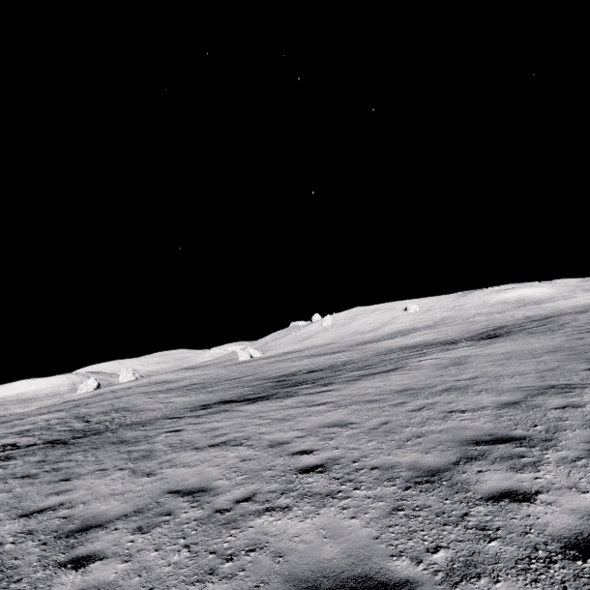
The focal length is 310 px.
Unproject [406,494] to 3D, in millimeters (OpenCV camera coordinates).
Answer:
(1597, 2865, 4434)

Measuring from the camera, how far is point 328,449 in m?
6.88

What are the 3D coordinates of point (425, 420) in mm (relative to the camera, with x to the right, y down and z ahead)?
(3190, 3091, 7585)

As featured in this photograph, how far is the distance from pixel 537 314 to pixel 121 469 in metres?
50.0

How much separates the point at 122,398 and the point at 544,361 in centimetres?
3893

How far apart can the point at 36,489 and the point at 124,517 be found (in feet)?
14.7

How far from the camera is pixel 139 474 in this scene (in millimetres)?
7661

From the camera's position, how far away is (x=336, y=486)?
5072mm

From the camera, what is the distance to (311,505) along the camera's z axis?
4649 millimetres

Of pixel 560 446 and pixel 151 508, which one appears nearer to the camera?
pixel 560 446

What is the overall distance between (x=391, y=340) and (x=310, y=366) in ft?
56.8

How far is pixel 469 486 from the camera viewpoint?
4.32m

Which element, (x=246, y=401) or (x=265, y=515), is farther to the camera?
(x=246, y=401)

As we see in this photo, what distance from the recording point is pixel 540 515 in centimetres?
348

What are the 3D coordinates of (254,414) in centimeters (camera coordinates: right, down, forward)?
(-159, 480, 1239)

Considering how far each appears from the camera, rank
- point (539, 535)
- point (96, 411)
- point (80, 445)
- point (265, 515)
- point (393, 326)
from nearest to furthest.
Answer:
point (539, 535), point (265, 515), point (80, 445), point (96, 411), point (393, 326)

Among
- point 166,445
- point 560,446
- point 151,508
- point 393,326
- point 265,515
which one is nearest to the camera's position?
point 265,515

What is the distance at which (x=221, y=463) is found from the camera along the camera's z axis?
728cm

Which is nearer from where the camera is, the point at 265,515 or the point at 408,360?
the point at 265,515

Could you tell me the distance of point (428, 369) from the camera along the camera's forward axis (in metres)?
14.9

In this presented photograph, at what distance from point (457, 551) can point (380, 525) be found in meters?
0.92

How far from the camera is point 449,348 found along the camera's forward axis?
74.2 feet

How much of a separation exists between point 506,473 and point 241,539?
151 inches
